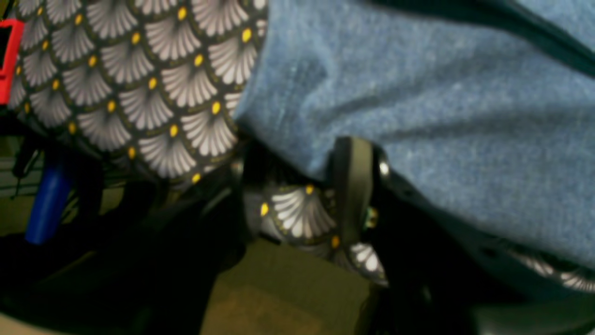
the shirt located at 441,116 distance from viewpoint:
0.11 m
the point at 569,127 observed depth:
0.10 m
the point at 245,267 distance to camera:
0.93 m
the point at 418,15 z-depth:
0.11 m
the point at 307,242 range from camera:
0.12 m
the point at 359,149 depth estimate:
0.09 m
the point at 551,27 distance from lens:
0.10 m
the point at 432,178 z-depth:
0.11 m
